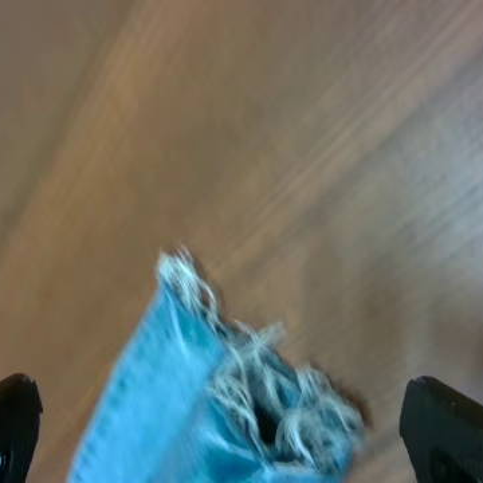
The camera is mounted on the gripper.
To center the gripper on the frayed hem, go left or right?
=> Right
Is the fingertip distance to the jeans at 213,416 shorter than 20 centimetres?
=> Yes
In the wrist image, what vertical offset does the frayed hem have from the end effector's pointing axis? In cm, please.
=> Down 7.9 centimetres
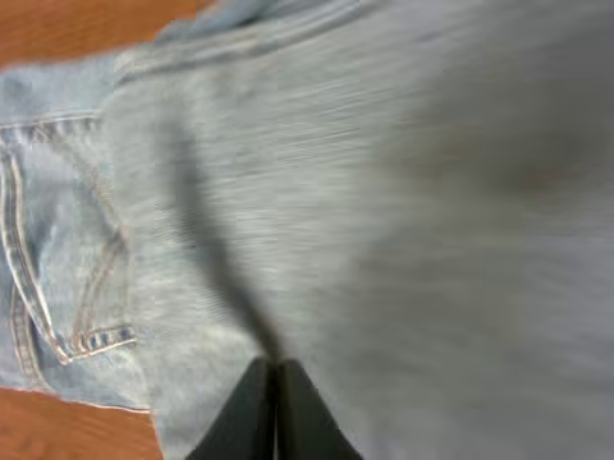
To center the gripper on the back pocket at 63,237, go left or right?
=> Left
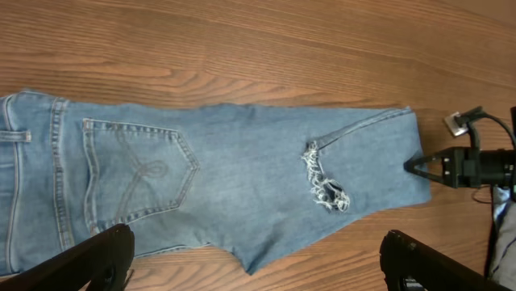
To center the gripper on the back pocket, go left or right?
=> Left
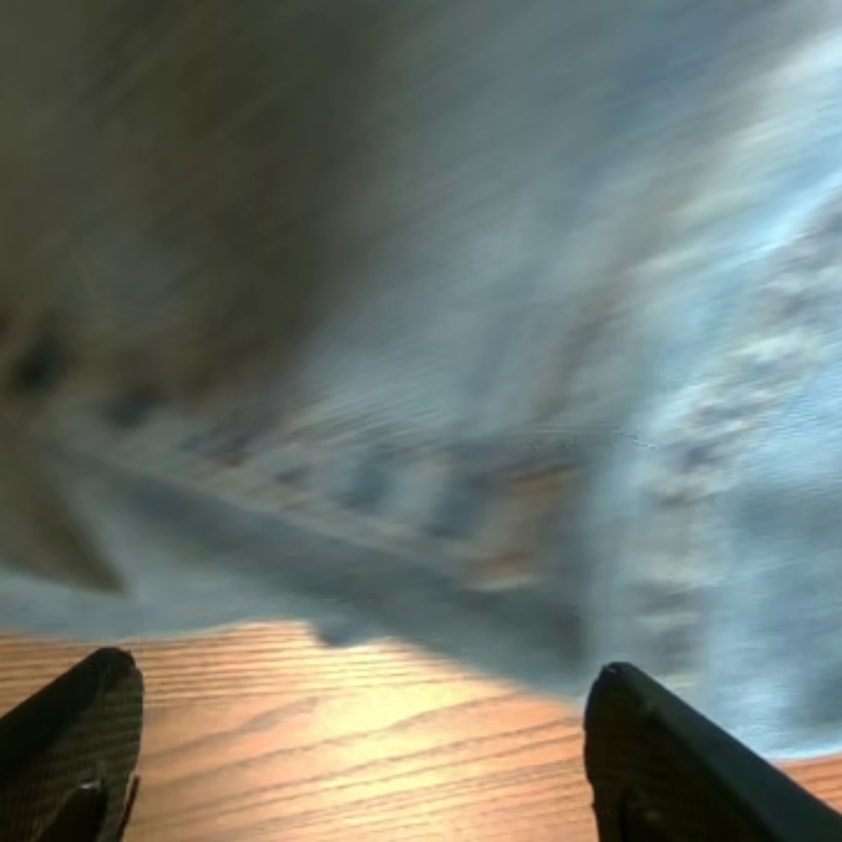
To center the gripper on the jeans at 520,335, go left or right?
=> Right
